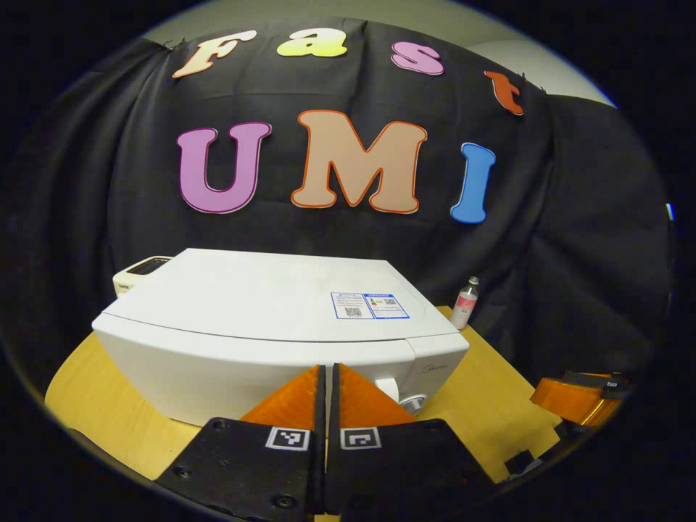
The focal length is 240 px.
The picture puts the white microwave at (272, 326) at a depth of 7.3 inches.
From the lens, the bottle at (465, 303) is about 21.7 inches away.
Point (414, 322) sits 8.9 inches from the camera.
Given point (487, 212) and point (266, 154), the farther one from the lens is point (487, 212).
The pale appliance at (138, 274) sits 14.6 inches from the camera.
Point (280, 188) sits 21.8 inches from the camera.
